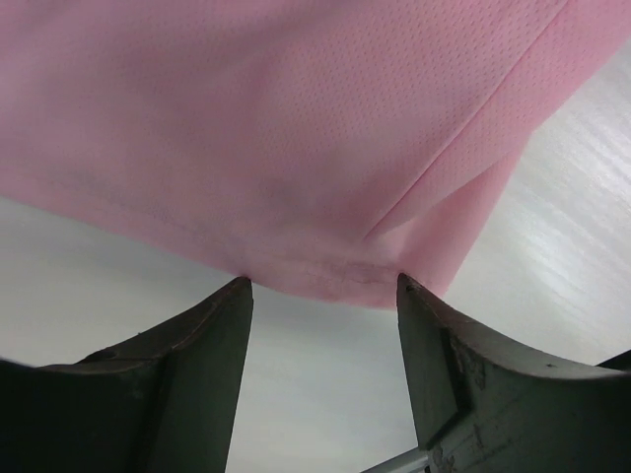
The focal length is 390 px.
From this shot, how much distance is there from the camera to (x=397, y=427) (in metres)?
0.25

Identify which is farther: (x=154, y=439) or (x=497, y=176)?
(x=497, y=176)

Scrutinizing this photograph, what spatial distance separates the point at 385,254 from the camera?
0.14 m

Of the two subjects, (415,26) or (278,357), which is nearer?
(415,26)

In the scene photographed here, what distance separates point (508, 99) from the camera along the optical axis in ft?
0.33

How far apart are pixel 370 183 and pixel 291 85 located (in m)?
0.04

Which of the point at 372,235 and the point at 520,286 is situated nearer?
the point at 372,235

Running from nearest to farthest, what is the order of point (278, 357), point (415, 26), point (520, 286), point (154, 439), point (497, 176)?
1. point (154, 439)
2. point (415, 26)
3. point (497, 176)
4. point (520, 286)
5. point (278, 357)

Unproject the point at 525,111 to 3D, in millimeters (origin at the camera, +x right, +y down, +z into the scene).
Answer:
(56, -34, 104)

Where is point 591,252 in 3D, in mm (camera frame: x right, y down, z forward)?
(104, 6, 146)

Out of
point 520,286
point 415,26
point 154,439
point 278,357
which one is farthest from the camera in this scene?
point 278,357

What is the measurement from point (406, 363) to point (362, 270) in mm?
38

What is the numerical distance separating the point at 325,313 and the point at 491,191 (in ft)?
0.28

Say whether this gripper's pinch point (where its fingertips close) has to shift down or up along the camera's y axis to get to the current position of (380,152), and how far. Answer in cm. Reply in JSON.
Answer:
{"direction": "up", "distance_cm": 4.4}

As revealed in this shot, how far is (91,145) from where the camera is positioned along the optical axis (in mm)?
117

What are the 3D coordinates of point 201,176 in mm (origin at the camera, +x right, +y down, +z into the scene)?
(-38, -19, 124)

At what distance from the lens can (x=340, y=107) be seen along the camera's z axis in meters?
0.11

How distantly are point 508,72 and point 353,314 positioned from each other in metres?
0.11

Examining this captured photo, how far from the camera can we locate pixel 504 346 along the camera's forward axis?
8.0 centimetres

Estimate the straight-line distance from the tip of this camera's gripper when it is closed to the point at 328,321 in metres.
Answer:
0.03

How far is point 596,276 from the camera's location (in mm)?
155

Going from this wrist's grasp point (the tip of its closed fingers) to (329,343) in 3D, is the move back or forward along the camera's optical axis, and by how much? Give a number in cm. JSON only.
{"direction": "forward", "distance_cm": 3.8}

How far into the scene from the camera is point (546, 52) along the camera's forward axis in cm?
9.4

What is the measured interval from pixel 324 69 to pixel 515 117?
2.11 inches

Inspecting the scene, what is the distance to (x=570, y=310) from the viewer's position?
170 mm

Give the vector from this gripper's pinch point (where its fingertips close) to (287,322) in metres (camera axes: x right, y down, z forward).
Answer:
(-0.016, 0.020, 0.027)
